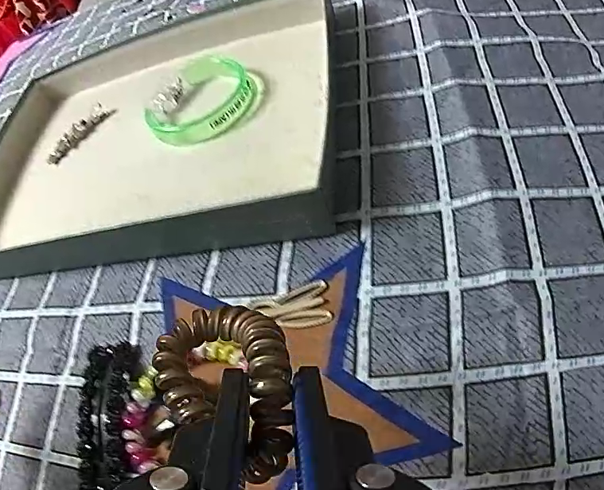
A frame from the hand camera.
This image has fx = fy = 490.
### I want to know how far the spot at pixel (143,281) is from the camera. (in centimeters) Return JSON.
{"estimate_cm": 25.7}

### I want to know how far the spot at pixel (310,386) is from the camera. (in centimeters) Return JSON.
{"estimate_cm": 10.2}

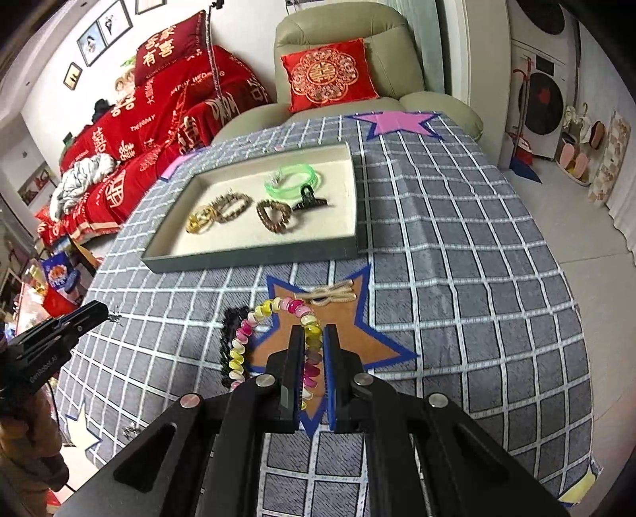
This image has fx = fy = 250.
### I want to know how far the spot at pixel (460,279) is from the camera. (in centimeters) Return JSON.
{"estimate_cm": 20.5}

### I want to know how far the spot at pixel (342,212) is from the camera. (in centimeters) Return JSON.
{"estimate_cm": 28.8}

